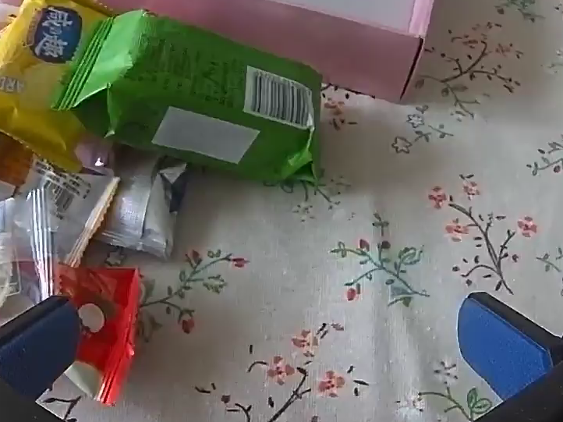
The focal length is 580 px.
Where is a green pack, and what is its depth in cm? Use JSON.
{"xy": [158, 83], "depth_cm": 20.3}
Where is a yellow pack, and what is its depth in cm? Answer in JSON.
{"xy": [11, 90], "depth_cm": 20.7}
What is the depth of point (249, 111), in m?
0.215
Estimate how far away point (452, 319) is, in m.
0.214
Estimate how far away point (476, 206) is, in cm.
24.7
